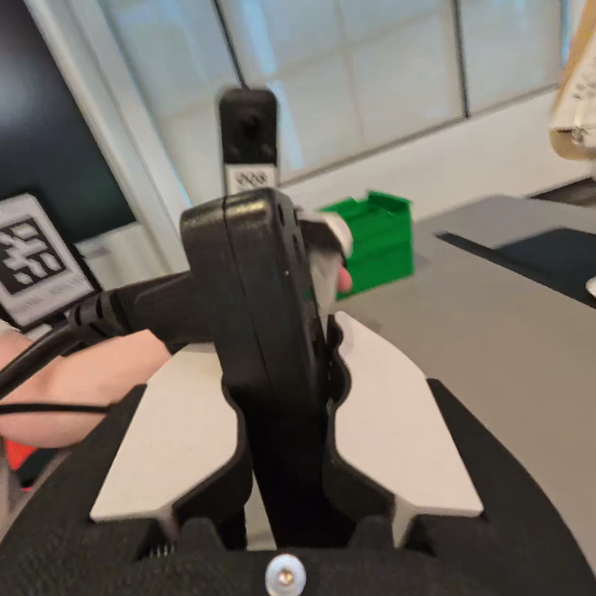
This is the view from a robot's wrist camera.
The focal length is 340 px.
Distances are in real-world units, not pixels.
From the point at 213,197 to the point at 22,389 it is 2.748 m.
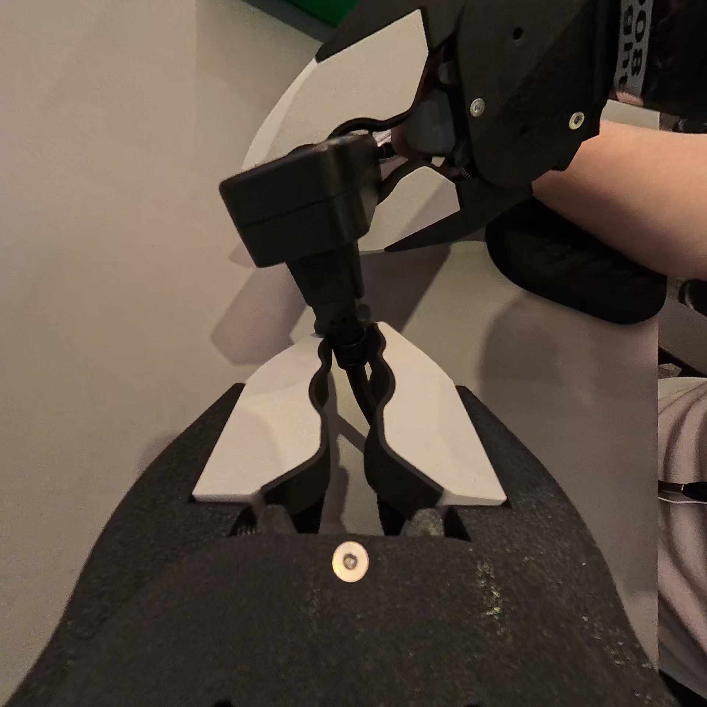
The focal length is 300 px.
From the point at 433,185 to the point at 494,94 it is 0.037 m.
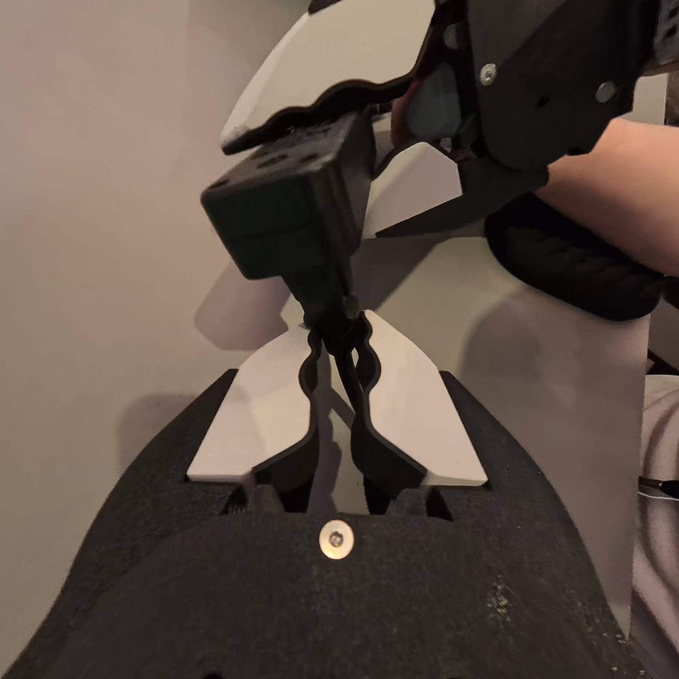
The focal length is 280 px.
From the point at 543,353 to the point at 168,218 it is 0.294 m.
